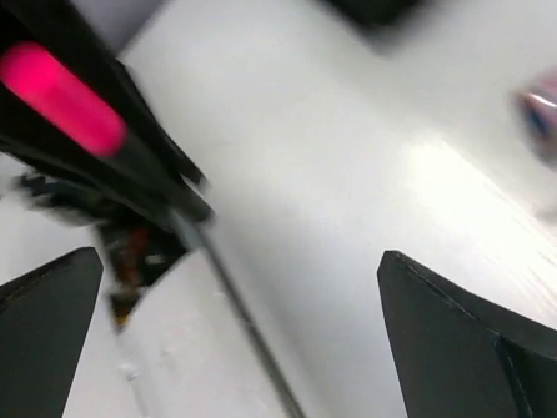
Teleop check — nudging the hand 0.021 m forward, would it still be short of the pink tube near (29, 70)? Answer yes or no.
Yes.
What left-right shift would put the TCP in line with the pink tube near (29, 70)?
Should be 61 mm left.
